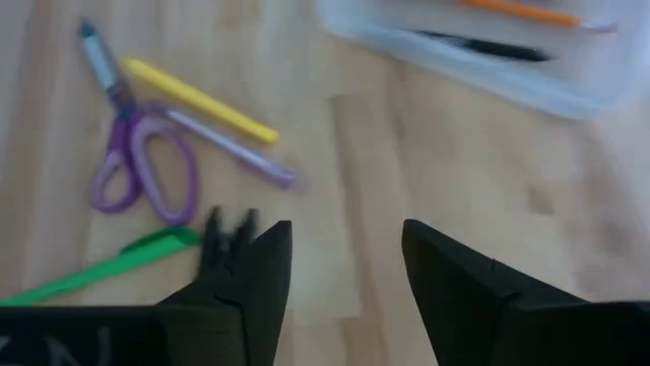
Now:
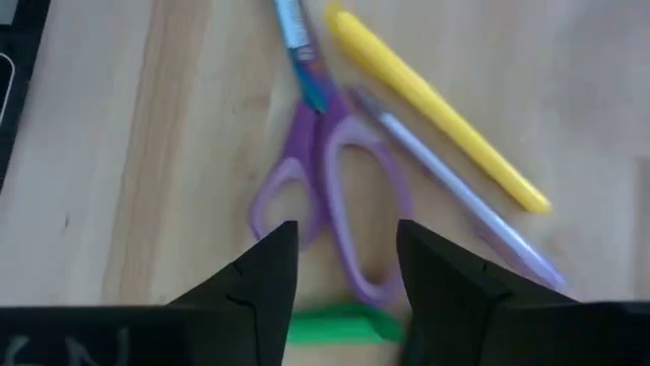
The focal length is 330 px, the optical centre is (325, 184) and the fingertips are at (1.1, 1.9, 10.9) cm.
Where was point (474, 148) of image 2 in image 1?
[225, 115]
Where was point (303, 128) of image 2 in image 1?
[118, 132]
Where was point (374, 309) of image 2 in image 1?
[177, 227]
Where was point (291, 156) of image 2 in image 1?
[112, 149]
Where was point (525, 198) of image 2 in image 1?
[263, 135]
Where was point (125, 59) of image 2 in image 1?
out of view
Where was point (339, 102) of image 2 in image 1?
[138, 110]
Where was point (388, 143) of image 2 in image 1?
[176, 128]
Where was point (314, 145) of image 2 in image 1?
[125, 139]
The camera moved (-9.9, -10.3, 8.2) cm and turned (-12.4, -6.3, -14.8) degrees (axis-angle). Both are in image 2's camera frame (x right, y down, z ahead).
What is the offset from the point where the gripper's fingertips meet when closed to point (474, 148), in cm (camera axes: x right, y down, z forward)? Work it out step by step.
Match in image 1: (225, 115)
Lens distortion: small
Corrected for the turn = (225, 115) rotated by (12.4, 6.3, 14.8) degrees = (288, 18)
Shift in x = 288 - 474 = -186 px
Pixels from centre = 288 - 325 = -37 px
Depth = (focal length × move right - pixels from centre × move ahead) / shift = (330 × (-9.9) - (-37) × 8.2) / (-186) = (-3267 - (-303.4)) / (-186) = -2963.6 / (-186) = 15.9 cm
Right of the camera = (x - centre x) × depth / focal length = (474 - 325) × 15.9 / 330 = 7.2 cm
Down from the camera = (y - centre y) × depth / focal length = (148 - 184) × 15.9 / 330 = -1.7 cm
Offset = (right, down, depth) - fingertips = (7.2, -1.7, 15.9) - (1.1, 1.9, 10.9) = (6.1, -3.6, 5.0) cm
Would closing now pinch that exact spot? no
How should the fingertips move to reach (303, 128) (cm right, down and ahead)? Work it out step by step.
Match in image 1: (118, 132)
Lens distortion: small
Corrected for the turn = (118, 132) rotated by (12.4, 6.3, 14.8) degrees = (181, 12)
Shift in x = 181 - 303 = -122 px
Pixels from centre = 181 - 325 = -144 px
Depth = (focal length × move right - pixels from centre × move ahead) / shift = (330 × (-9.9) - (-144) × 8.2) / (-122) = (-3267 - (-1180.8)) / (-122) = -2086.2 / (-122) = 17.1 cm
Right of the camera = (x - centre x) × depth / focal length = (303 - 325) × 17.1 / 330 = -1.1 cm
Down from the camera = (y - centre y) × depth / focal length = (128 - 184) × 17.1 / 330 = -2.9 cm
Offset = (right, down, depth) - fingertips = (-1.1, -2.9, 17.1) - (1.1, 1.9, 10.9) = (-2.2, -4.8, 6.2) cm
Would closing now pinch that exact spot? no
